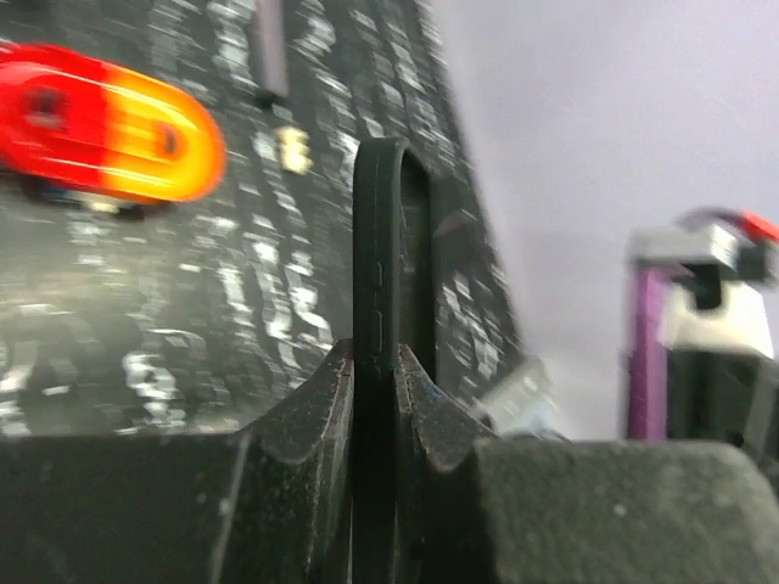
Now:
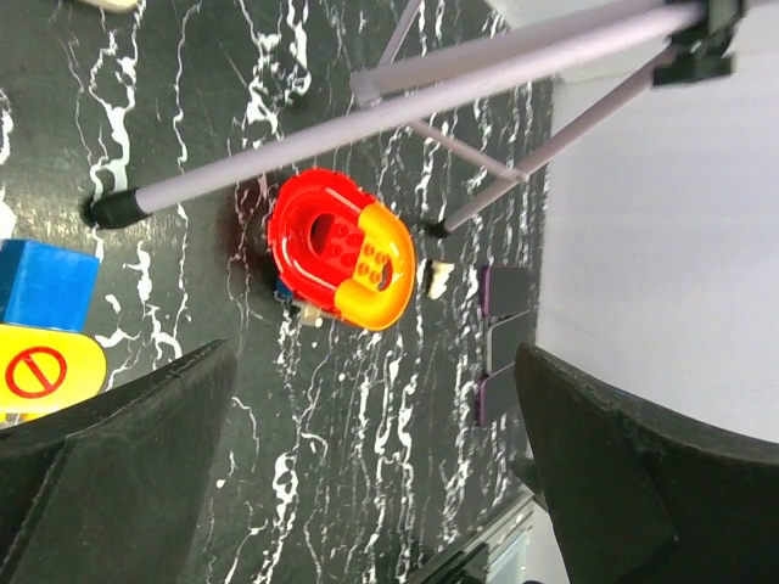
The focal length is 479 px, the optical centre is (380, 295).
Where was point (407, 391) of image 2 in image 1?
[296, 271]
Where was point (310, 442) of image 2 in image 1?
[170, 336]
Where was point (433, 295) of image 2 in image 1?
[292, 167]
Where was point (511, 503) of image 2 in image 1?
[511, 370]
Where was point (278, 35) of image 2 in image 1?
out of view
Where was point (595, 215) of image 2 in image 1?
[487, 39]
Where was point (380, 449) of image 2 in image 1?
[279, 334]
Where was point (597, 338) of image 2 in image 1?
[534, 166]
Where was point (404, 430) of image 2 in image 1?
[310, 311]
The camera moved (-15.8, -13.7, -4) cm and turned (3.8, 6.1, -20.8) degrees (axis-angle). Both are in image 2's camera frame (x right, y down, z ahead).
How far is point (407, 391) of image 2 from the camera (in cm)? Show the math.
Match in image 1: (296, 271)
Lens distortion: small
Without the rotation = (296, 271) rotated by (-3.8, -6.1, 20.8) degrees = (252, 264)
Parallax in x = 252 - 407 = -155 px
Pixels from centre = 252 - 380 = -128 px
Depth = (focal length * move right - pixels from centre * move ahead) / parallax = (479 * (-15.8) - (-128) * (-4)) / (-155) = (-7568.2 - 512) / (-155) = -8080.2 / (-155) = 52.1 cm
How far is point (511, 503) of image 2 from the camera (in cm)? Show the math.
Match in image 1: (511, 370)
Lens distortion: small
Without the rotation = (511, 370) rotated by (-3.8, -6.1, 20.8) degrees = (420, 433)
Parallax in x = 420 - 511 = -91 px
Pixels from centre = 420 - 380 = 40 px
Depth = (focal length * move right - pixels from centre * move ahead) / parallax = (479 * (-15.8) - 40 * (-4)) / (-91) = (-7568.2 - (-160)) / (-91) = -7408.2 / (-91) = 81.4 cm
